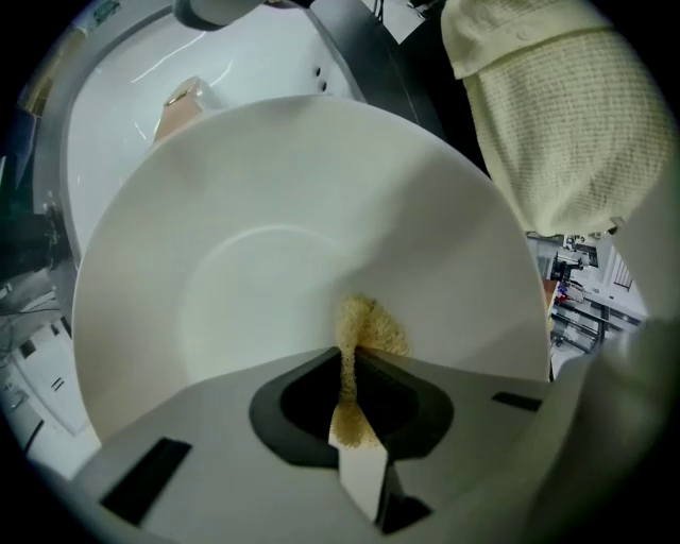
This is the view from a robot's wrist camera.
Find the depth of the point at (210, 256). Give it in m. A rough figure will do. 0.12
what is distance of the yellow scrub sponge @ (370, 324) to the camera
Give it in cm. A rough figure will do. 12
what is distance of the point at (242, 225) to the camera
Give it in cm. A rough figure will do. 12
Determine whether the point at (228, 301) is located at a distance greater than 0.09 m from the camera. yes
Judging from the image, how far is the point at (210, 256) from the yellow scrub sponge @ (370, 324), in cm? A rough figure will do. 15
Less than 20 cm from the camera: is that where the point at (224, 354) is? yes
